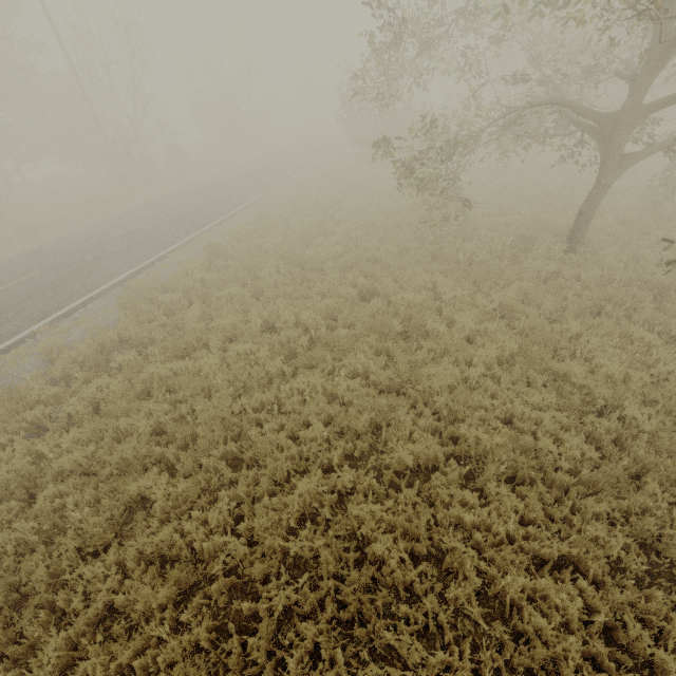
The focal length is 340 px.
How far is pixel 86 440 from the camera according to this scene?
6.04 meters

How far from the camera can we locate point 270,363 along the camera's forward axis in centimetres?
745

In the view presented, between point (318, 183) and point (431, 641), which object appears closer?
point (431, 641)

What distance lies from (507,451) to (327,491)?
2922 millimetres

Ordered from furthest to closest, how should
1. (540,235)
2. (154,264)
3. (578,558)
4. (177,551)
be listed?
(154,264) > (540,235) > (177,551) > (578,558)

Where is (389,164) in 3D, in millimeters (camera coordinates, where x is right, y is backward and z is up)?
(3484, -22984, 11815)

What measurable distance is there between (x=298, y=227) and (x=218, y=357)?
8374mm

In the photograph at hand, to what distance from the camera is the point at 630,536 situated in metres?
4.37

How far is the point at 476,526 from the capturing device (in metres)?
4.73

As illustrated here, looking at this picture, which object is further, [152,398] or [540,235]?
[540,235]

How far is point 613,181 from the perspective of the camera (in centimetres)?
920

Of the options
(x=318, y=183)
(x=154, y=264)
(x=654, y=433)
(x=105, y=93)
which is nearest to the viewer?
(x=654, y=433)

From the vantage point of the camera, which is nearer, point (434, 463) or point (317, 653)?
point (317, 653)

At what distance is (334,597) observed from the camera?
4.22 m

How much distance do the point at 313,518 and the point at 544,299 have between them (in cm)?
750

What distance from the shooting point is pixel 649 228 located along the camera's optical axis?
38.1 feet

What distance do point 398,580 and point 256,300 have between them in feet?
25.1

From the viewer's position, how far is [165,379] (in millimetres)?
7523

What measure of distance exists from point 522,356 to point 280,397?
5.20 m

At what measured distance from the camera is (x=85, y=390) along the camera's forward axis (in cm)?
698

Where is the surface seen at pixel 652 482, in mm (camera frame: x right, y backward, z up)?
(4365, -4695, -2003)
